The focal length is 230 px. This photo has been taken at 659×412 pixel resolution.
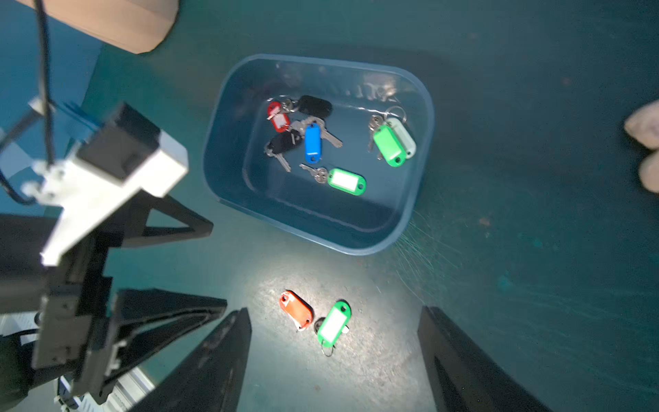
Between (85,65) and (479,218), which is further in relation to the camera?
(85,65)

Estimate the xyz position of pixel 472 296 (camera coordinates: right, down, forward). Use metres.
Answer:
(0.143, 0.091, 0.229)

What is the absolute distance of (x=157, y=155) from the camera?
137 millimetres

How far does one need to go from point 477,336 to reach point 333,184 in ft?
0.68

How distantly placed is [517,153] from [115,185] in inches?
13.08

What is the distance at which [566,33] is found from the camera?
228 mm

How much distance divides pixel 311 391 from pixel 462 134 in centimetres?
32.1

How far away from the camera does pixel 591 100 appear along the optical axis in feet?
0.71

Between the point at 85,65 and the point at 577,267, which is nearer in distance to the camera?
the point at 577,267

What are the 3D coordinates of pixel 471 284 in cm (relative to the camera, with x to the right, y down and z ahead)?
(14.3, 8.0, 23.0)

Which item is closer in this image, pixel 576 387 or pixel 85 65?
pixel 576 387

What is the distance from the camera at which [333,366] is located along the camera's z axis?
26.5cm

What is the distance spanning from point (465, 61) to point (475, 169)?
0.374 feet

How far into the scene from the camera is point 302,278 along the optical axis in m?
0.29

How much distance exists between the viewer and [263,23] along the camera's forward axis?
357mm

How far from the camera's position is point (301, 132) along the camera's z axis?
307 millimetres

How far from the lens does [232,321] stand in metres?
0.08

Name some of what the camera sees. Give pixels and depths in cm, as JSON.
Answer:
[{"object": "orange-red tag", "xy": [296, 309], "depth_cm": 28.4}, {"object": "lone green tag", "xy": [346, 182], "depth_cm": 27.8}, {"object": "small silver metal keys", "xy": [332, 139], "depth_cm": 29.5}]
